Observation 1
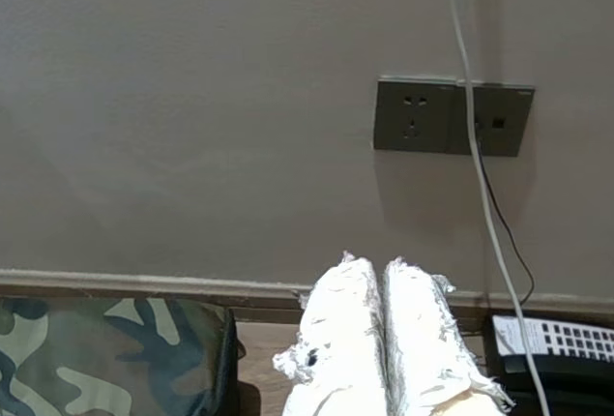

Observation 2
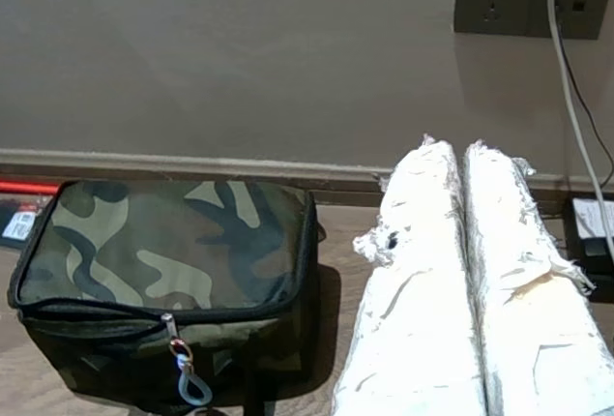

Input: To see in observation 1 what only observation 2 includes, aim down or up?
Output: down
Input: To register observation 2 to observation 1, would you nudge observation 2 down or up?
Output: down
